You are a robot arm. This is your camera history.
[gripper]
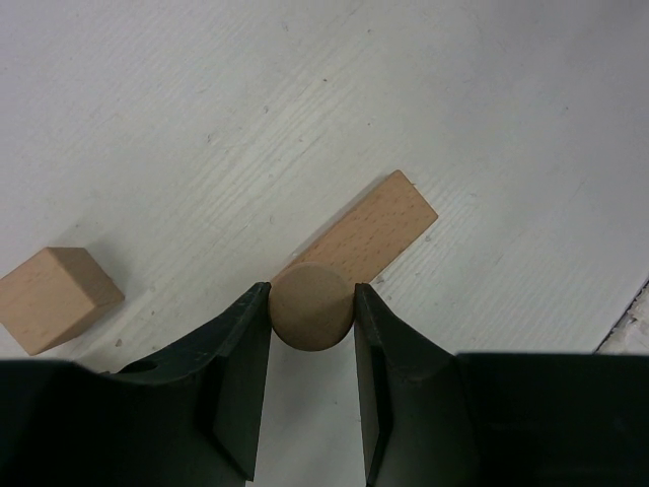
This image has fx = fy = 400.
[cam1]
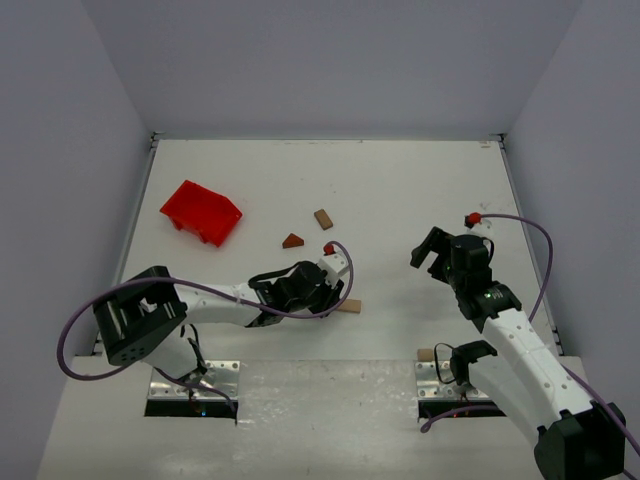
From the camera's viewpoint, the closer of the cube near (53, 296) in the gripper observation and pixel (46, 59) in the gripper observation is the cube near (53, 296) in the gripper observation.
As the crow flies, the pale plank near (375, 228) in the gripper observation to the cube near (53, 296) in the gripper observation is 13.1 centimetres.
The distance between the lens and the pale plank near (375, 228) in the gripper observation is 17.7 centimetres.
